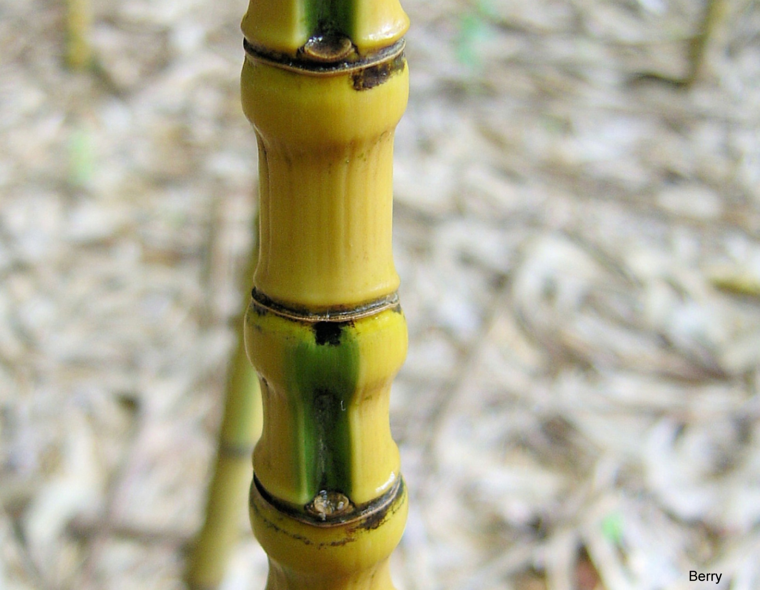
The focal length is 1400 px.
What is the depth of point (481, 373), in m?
0.65
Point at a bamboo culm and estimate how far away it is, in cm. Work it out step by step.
Pixel: (230, 462)
Opposite edges: (209, 587), (258, 222)
Apparent span = √((258 − 209)² + (587 − 222)²) = 368 px
Real span ≈ 12.3 cm
Distance = focal length × real span ÷ apparent span = 1400 × 12.3 ÷ 368 = 46.8 cm
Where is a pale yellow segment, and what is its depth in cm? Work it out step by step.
Pixel: (324, 184)
Opposite edges: (317, 77), (330, 307)
Apparent span = √((330 − 317)² + (307 − 77)²) = 230 px
Real span ≈ 4.8 cm
Distance = focal length × real span ÷ apparent span = 1400 × 4.8 ÷ 230 = 29.2 cm
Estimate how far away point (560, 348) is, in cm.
67.1
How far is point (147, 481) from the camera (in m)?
0.59
